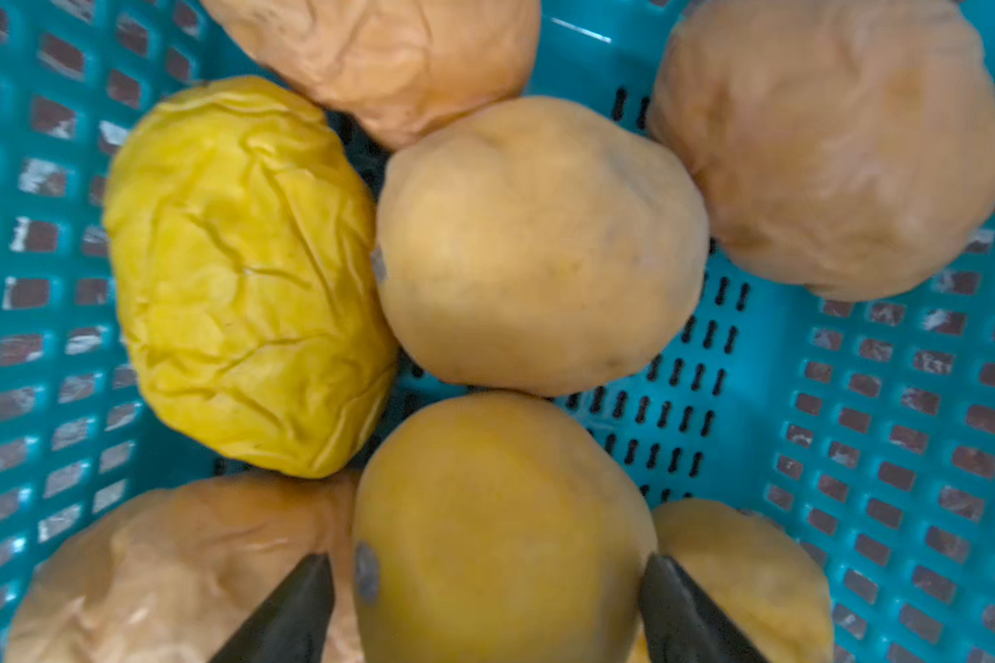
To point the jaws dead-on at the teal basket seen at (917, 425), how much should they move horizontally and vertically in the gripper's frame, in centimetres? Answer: right: 12.2 centimeters and up: 0.7 centimeters
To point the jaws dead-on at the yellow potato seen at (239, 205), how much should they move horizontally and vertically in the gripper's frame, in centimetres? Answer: left: 4.7 centimeters and up: 6.8 centimeters
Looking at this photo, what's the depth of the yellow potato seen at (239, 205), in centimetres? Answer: 8.5 centimeters
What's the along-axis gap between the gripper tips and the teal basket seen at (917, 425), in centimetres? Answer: 3.8 centimeters
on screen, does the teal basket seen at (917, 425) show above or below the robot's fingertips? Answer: above
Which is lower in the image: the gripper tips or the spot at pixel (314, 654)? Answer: the spot at pixel (314, 654)
